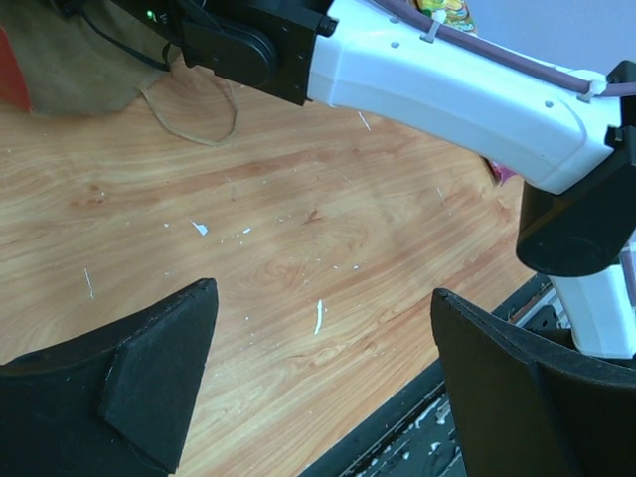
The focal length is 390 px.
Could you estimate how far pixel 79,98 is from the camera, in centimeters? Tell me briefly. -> The distance from the camera to pixel 79,98 is 29 cm.
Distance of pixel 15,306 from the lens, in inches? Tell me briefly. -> The distance from the camera to pixel 15,306 is 10 in.
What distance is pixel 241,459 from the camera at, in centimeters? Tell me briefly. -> Pixel 241,459 lies at roughly 31 cm from the camera.
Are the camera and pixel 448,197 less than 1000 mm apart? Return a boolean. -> True
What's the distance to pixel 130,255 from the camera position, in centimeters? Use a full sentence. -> The estimated depth of pixel 130,255 from the camera is 30 cm.
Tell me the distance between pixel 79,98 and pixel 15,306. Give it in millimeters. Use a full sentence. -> The direct distance between pixel 79,98 and pixel 15,306 works out to 158 mm.
